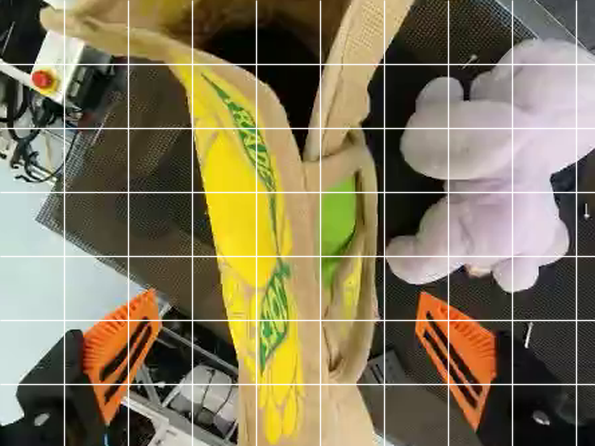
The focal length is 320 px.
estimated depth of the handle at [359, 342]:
25 centimetres
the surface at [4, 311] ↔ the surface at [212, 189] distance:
130 centimetres
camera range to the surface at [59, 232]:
48 centimetres
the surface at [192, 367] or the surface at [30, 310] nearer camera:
The surface at [192, 367]
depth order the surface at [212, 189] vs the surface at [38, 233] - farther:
The surface at [38, 233]
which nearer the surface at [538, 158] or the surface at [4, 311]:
The surface at [538, 158]
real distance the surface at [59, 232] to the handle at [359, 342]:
48 centimetres
